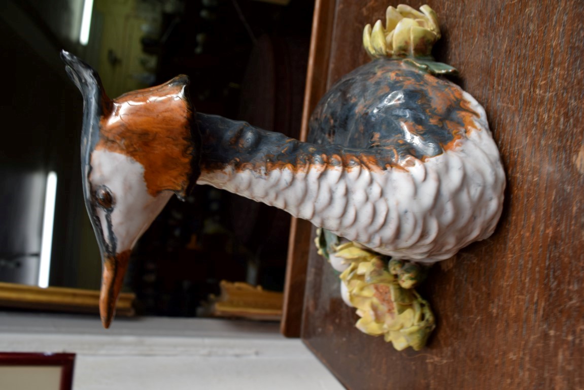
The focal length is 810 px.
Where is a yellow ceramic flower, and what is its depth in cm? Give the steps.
Pixel: (384, 299)
Endpoints: (339, 247), (422, 346)
Apparent span = √((422 − 339)² + (346 − 247)²) = 129 px
Real span ≈ 9.6 cm
Depth = focal length × real span ÷ apparent span = 810 × 9.6 ÷ 129 = 60.3 cm
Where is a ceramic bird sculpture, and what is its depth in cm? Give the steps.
Pixel: (335, 181)
Endpoints: (83, 163), (503, 177)
Apparent span = √((503 − 83)² + (177 − 163)²) = 420 px
Real span ≈ 25.7 cm
Depth = focal length × real span ÷ apparent span = 810 × 25.7 ÷ 420 = 49.6 cm
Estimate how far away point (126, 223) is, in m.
0.470
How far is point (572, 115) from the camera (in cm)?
47.4
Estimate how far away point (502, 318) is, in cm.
51.6
